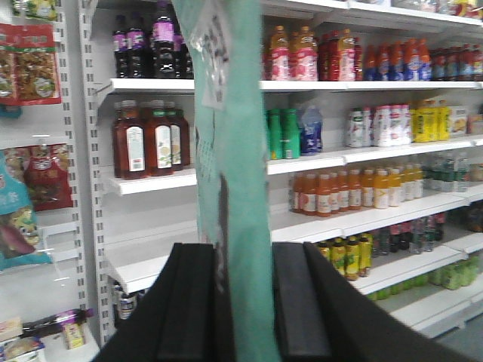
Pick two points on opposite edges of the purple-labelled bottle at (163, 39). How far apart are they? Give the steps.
Physical size ≈ 6.1 cm
Endpoints: (153, 40), (173, 39)
Size in the image = √((173 - 153)² + (40 - 39)²) = 20 px
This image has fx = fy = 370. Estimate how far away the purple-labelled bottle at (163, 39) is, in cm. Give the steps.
Distance from the camera = focal length × physical size / size in the image = 370 × 6.1 / 20 = 112.8 cm
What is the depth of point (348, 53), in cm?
145.1
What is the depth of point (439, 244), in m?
2.037
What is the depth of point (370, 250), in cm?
170.2
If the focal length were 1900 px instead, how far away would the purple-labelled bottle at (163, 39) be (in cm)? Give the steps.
Distance from the camera = focal length × physical size / size in the image = 1900 × 6.1 / 20 = 579.5 cm
